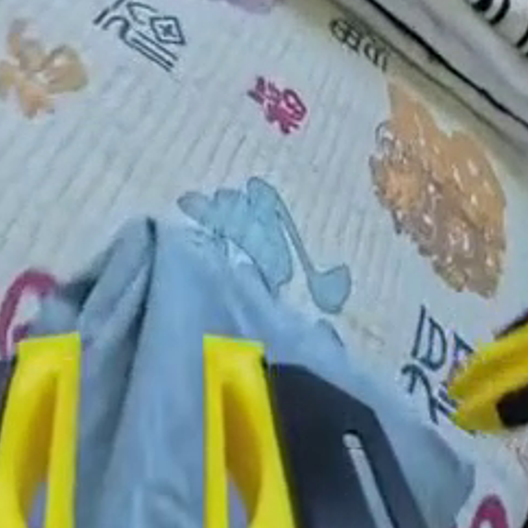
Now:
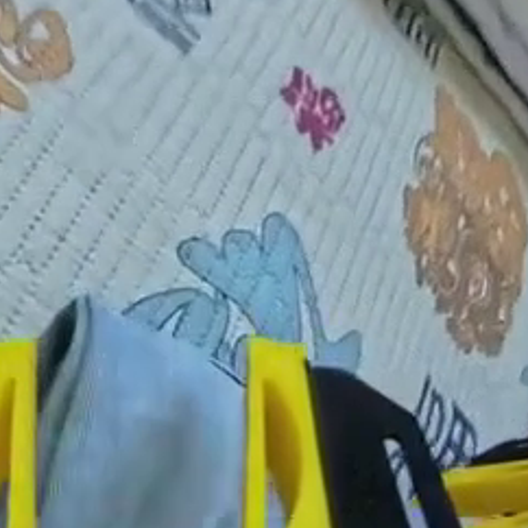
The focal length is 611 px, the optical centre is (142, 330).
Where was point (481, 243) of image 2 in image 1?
[455, 205]
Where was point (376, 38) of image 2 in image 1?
[327, 53]
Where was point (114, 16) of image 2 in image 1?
[112, 49]
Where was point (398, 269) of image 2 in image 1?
[375, 221]
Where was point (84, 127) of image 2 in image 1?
[99, 121]
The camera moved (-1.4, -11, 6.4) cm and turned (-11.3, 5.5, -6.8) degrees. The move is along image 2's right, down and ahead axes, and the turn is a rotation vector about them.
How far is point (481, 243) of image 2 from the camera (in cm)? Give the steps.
Match in image 1: (455, 205)
Lens distortion: too large to triangulate
Depth ≈ 42.2 cm
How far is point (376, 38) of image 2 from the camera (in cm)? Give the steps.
Match in image 1: (327, 53)
Lens distortion: too large to triangulate
Depth ≈ 37.7 cm
